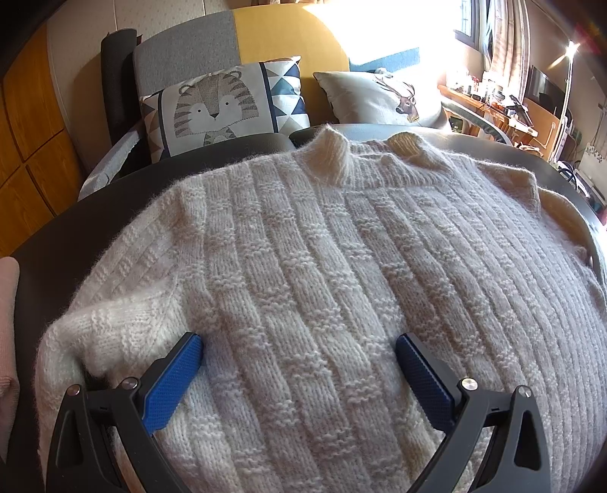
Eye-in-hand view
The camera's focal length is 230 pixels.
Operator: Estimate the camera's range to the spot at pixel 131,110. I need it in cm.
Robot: 53.9
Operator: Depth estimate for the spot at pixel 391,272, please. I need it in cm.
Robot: 12.6
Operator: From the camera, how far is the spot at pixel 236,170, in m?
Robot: 0.182
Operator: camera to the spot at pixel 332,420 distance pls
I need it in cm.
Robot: 8.2
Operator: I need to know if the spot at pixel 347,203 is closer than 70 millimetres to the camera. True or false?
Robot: False.
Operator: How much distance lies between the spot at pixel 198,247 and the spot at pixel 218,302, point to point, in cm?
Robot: 4.5
